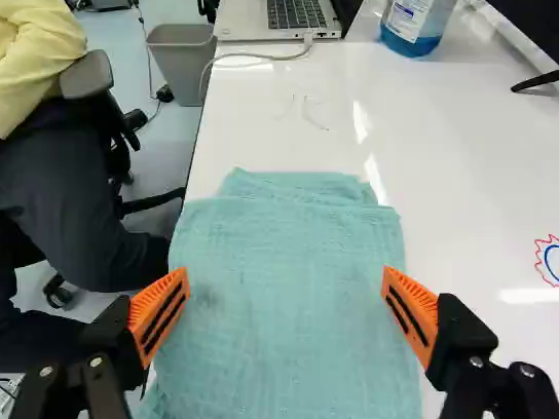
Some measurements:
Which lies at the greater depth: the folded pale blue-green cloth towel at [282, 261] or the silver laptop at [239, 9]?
the silver laptop

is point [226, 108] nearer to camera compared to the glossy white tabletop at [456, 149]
no

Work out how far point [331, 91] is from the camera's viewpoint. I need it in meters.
approximately 0.356 meters

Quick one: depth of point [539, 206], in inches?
approximately 9.6 inches

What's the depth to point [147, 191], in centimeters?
approximately 122.3 centimeters

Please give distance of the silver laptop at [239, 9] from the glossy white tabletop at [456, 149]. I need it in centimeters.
approximately 46.4 centimeters

